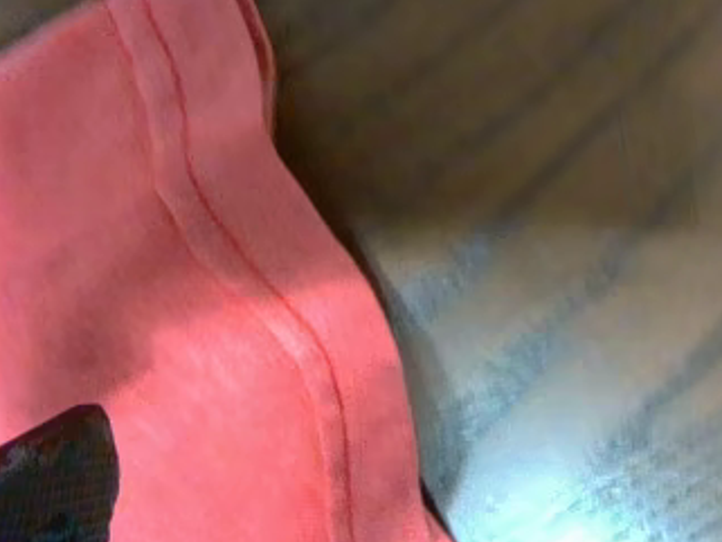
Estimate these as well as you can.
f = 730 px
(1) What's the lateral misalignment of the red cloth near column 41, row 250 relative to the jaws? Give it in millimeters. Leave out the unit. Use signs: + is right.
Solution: -70
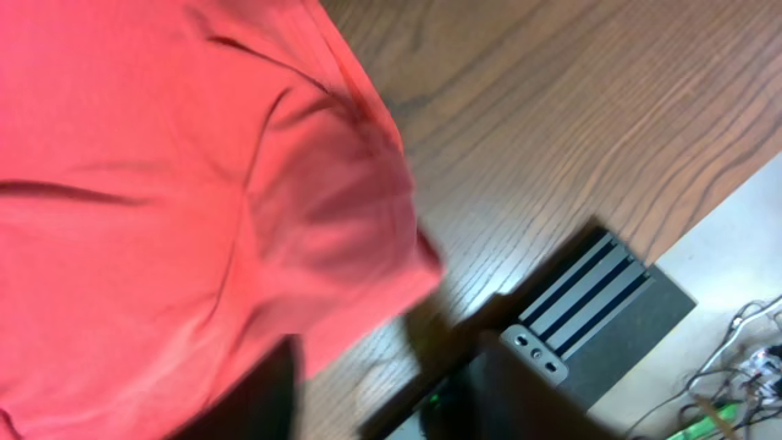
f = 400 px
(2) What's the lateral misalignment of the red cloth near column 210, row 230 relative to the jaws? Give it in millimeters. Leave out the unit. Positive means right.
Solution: -155
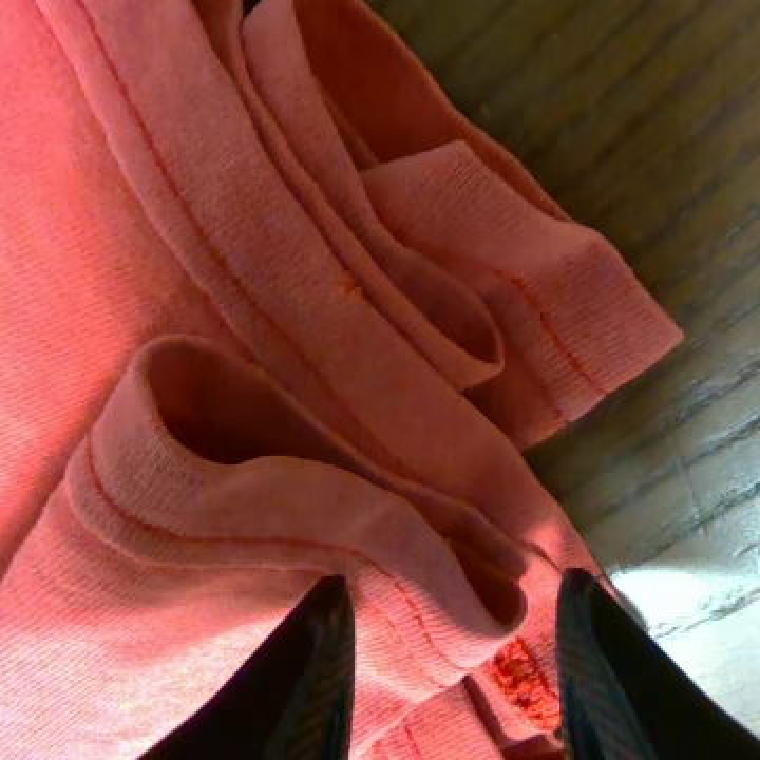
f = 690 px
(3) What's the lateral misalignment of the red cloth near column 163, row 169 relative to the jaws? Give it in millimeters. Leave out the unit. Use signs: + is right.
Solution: -31
